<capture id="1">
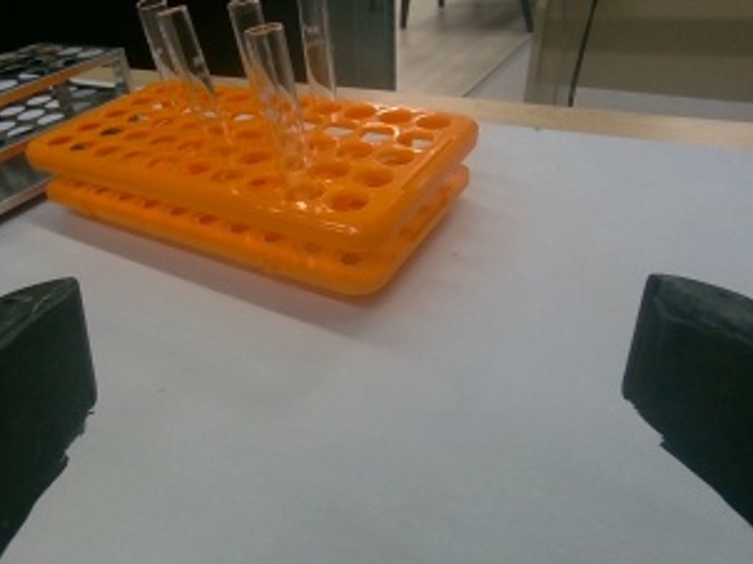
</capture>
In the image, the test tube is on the left.
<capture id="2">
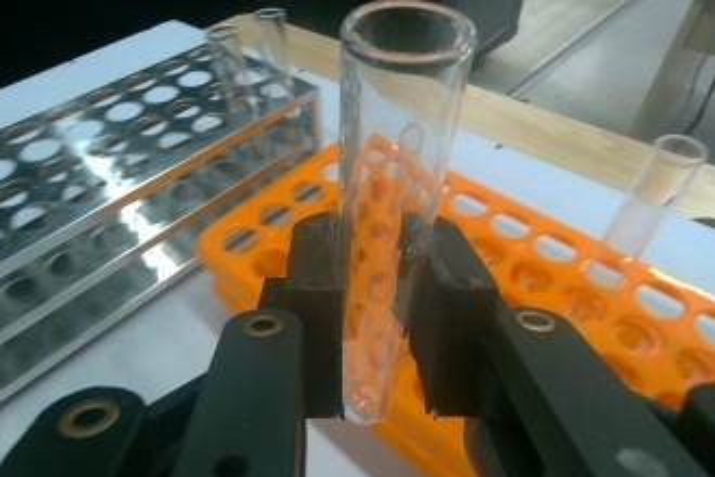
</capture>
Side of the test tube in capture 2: right.
